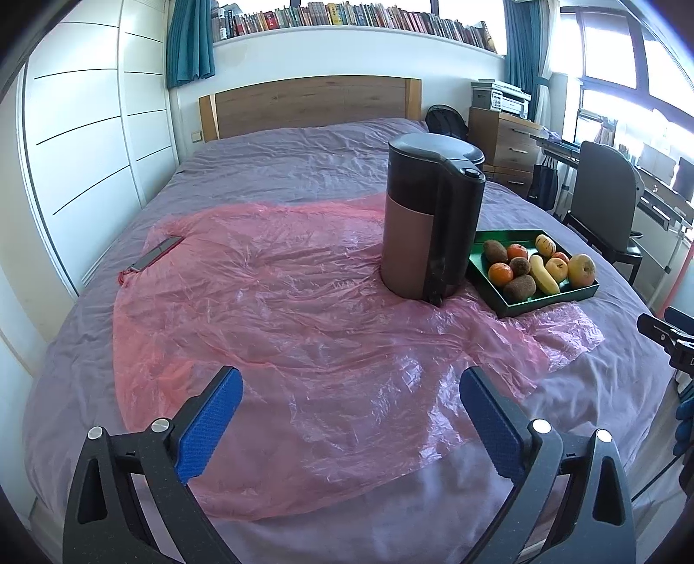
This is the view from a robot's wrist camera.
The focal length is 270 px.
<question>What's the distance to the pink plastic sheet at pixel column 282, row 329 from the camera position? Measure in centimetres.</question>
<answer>Roughly 34.6 centimetres.</answer>
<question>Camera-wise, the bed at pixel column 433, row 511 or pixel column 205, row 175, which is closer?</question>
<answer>The bed at pixel column 433, row 511.</answer>
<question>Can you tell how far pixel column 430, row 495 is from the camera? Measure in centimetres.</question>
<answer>Roughly 18.3 centimetres.</answer>
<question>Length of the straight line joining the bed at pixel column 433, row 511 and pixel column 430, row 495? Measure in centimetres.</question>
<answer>Roughly 1.8 centimetres.</answer>
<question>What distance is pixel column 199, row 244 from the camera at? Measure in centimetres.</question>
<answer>Roughly 52.1 centimetres.</answer>
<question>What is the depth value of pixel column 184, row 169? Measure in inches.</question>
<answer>Roughly 43.4 inches.</answer>
